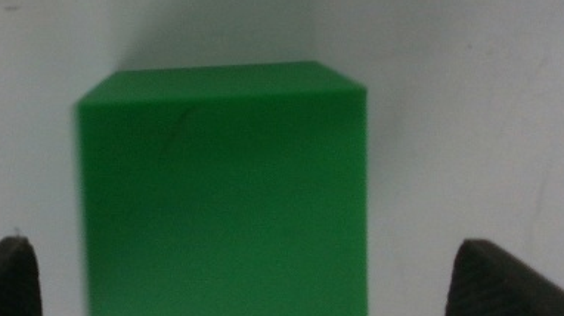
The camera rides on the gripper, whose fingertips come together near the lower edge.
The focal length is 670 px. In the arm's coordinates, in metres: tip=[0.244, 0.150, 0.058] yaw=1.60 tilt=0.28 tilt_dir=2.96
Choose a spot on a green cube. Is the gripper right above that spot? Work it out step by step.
Green cube: pixel (223, 228)
Going straight down, the gripper lands at: (236, 301)
Offset right in the picture ≈ -0.002 m
Offset up in the picture ≈ 0.013 m
Picture right, in the arm's axes = (cos(yaw), sin(yaw)) = (cos(1.60), sin(1.60)) = (-0.029, 1.000)
Picture up, in the arm's axes = (-sin(yaw), cos(yaw)) = (-1.000, -0.029)
Move = offset right × picture right + offset up × picture up = -0.002 × (-0.029, 1.000) + 0.013 × (-1.000, -0.029) = (-0.013, -0.002) m
Target = tip + move = (0.244, 0.150) + (-0.013, -0.002) = (0.231, 0.148) m
Distance to move = √((-0.013)² + (-0.002)²) = 0.013 m
Lined up (within 0.02 m)? 0.013 < 0.02, so yes
